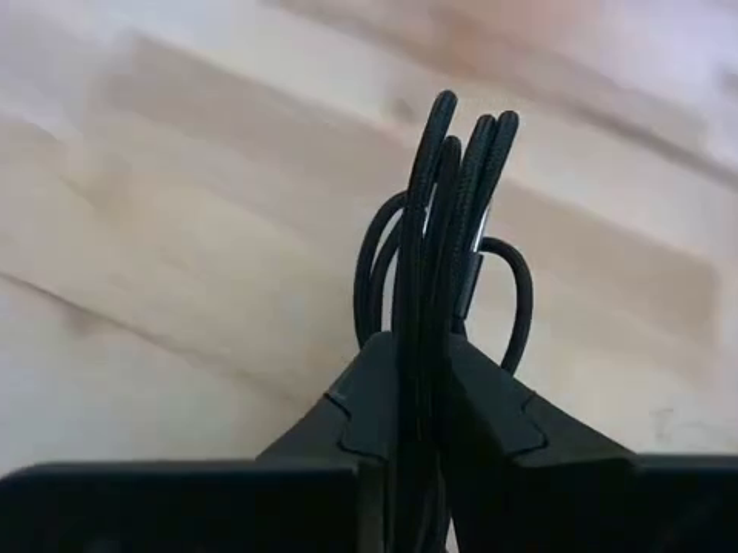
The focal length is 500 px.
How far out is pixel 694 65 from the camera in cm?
19.8

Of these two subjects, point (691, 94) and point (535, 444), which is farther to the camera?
point (691, 94)

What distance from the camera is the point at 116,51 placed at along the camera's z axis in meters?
0.164

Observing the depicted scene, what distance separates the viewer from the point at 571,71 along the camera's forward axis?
0.189 m

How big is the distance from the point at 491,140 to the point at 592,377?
3.77 inches

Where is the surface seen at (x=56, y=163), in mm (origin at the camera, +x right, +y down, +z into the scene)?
(-95, -34, 153)

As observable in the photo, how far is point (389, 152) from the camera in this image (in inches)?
6.68

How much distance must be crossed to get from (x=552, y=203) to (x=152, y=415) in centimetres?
14.4

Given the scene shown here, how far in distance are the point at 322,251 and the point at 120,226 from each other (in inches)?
2.39

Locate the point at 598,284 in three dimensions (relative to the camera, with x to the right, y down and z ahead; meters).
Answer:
(0.078, 0.003, 0.169)

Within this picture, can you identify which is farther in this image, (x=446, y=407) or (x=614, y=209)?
(x=614, y=209)

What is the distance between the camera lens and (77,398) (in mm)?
139

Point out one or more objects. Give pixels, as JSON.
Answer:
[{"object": "coiled black cable", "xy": [443, 231]}]

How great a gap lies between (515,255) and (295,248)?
0.238 feet

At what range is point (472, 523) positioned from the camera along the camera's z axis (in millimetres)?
77

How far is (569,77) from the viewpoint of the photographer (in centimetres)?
18.8

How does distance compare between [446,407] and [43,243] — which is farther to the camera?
[43,243]

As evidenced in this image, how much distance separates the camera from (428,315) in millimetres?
97
